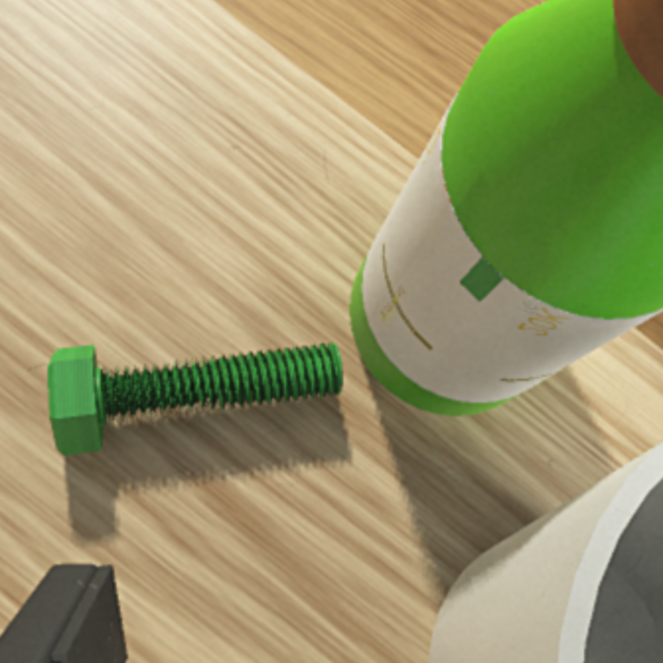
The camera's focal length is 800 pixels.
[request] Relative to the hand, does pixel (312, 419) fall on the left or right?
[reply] left
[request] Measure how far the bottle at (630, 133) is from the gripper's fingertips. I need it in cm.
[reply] 6.7 centimeters
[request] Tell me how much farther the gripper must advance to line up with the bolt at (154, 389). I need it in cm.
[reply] 5.1 centimeters
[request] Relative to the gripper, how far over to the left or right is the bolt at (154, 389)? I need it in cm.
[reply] left: 6.1 centimeters
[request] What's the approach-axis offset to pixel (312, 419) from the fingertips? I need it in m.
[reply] 0.066 meters
